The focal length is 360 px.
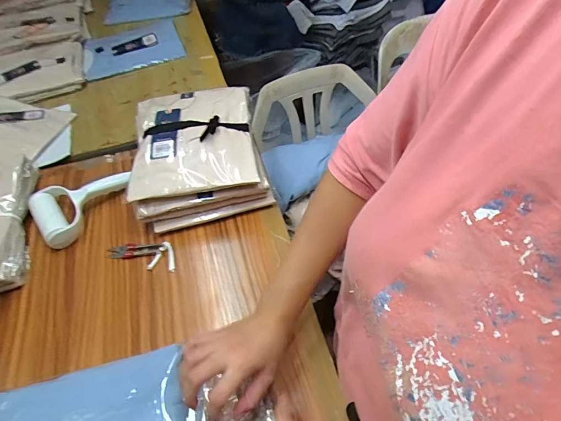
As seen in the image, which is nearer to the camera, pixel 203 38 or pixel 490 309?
pixel 490 309

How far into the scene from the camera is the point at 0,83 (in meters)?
0.86

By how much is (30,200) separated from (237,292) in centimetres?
39.7

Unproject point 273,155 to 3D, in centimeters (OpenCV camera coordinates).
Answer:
(-1.8, -15.0, 97.8)

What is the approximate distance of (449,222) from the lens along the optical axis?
0.20 m

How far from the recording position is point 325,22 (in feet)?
4.94

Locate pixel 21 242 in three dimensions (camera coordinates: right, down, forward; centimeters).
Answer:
(-42.6, 5.3, 58.7)

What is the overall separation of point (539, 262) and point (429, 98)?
14.6 cm

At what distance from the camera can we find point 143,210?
56.7 cm

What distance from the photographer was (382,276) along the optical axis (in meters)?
0.23

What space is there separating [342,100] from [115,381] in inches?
67.75

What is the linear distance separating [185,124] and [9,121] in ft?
1.45

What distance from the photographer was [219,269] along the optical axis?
55.8 cm

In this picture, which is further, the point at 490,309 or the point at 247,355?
the point at 247,355

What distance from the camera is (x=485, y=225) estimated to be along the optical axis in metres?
0.18

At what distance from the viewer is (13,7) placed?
1058 millimetres

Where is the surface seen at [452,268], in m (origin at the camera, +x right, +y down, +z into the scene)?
(0.095, 0.032, 0.197)

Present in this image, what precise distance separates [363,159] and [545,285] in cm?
22.7

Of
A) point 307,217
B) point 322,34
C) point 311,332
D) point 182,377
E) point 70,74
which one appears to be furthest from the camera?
point 322,34

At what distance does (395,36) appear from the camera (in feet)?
3.75

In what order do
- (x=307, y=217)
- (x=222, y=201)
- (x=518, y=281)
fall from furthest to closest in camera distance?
(x=222, y=201)
(x=307, y=217)
(x=518, y=281)

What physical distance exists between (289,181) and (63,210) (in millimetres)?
474

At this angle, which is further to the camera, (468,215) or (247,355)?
(247,355)
